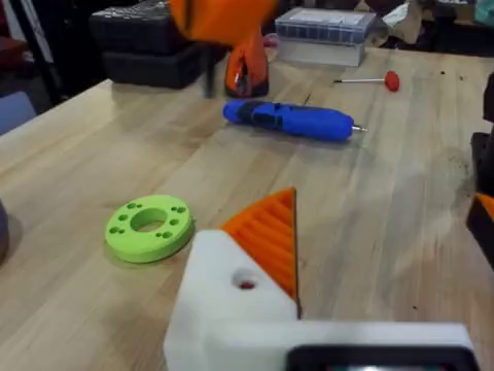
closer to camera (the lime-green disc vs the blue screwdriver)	The lime-green disc.
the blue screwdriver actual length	22.7 cm.
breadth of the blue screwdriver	4.4 cm.
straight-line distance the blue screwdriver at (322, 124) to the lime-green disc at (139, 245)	29.6 cm.
